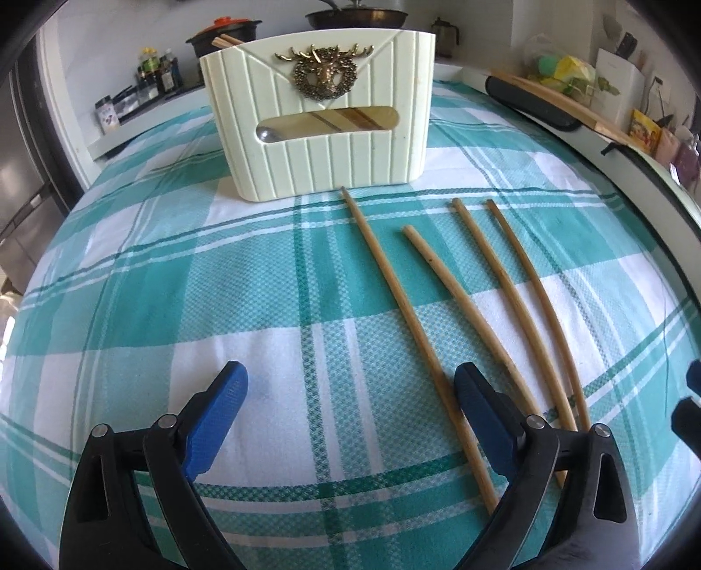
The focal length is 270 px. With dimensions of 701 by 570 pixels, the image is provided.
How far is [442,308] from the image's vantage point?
135 mm

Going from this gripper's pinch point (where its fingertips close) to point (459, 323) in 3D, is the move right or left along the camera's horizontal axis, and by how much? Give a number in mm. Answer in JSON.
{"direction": "right", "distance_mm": 57}

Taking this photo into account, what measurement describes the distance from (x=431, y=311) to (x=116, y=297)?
218 mm

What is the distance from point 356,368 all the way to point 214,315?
0.08 m

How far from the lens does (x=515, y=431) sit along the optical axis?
6.3cm

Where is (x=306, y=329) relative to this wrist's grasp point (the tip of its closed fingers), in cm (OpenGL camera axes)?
(-2.1, 1.5, -0.1)

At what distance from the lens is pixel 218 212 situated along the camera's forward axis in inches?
7.67

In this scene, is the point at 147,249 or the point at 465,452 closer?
the point at 465,452

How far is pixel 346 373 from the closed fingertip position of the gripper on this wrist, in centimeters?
1.4

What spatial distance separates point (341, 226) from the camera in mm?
175

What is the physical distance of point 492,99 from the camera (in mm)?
426

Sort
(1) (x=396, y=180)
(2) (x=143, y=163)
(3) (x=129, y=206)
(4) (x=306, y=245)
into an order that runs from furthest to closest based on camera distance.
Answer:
(2) (x=143, y=163), (3) (x=129, y=206), (1) (x=396, y=180), (4) (x=306, y=245)

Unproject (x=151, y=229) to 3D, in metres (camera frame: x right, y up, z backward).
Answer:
(-0.177, 0.055, -0.192)

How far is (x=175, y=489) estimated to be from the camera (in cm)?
4.1

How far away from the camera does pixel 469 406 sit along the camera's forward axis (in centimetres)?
9.1

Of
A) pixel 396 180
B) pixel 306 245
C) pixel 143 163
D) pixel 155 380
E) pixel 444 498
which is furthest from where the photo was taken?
pixel 143 163

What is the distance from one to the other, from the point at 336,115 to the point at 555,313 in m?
0.18

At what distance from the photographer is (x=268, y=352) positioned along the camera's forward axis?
12.4 cm

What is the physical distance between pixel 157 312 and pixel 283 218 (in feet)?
0.35

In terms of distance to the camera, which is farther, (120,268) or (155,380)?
(120,268)

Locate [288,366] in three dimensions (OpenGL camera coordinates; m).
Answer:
(-0.028, -0.035, -0.119)

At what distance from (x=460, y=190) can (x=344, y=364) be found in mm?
168

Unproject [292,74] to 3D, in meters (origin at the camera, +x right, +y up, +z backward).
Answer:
(-0.034, 0.131, -0.123)

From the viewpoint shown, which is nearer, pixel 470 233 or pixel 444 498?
pixel 444 498

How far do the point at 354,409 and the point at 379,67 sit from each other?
0.625 feet

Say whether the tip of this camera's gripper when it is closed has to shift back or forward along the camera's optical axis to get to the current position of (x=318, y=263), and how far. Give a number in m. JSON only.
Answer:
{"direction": "forward", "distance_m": 0.026}

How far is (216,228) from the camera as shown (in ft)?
0.60
